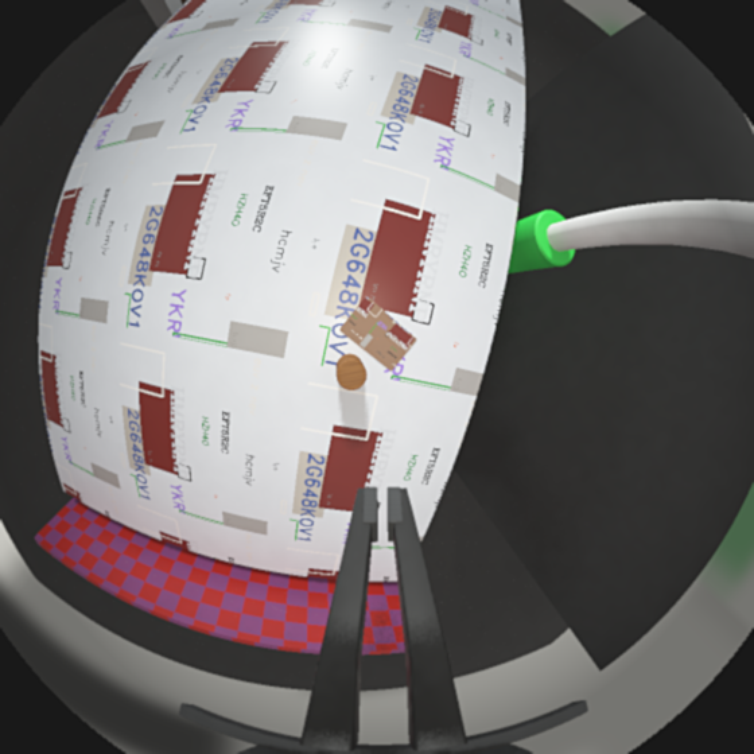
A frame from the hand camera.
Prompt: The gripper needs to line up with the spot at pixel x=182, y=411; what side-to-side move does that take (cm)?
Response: For the spot at pixel x=182, y=411: 28.0 centimetres to the left.

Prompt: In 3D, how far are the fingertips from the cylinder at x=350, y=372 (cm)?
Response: About 18.8 centimetres from the cylinder at x=350, y=372.

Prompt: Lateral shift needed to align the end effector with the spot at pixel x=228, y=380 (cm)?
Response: Something like 19.9 centimetres to the left.

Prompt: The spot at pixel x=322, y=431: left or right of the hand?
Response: From what I can see, left.

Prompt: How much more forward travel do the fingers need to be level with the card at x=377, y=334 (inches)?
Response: 9.6 inches ahead.

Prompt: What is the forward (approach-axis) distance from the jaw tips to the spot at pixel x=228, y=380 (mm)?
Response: Around 204 millimetres forward.

